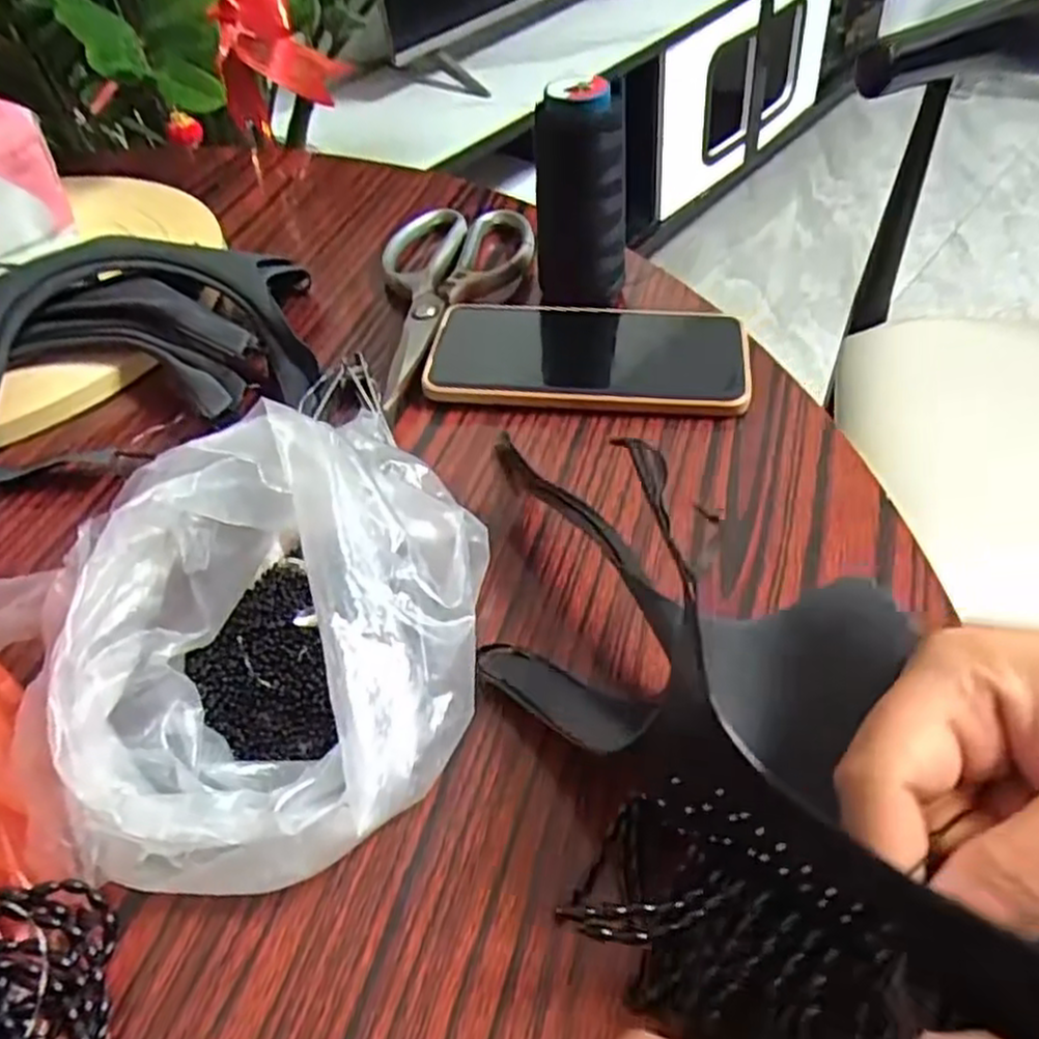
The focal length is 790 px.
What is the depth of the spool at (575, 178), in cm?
41.5
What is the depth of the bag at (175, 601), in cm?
28.1
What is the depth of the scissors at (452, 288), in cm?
45.6
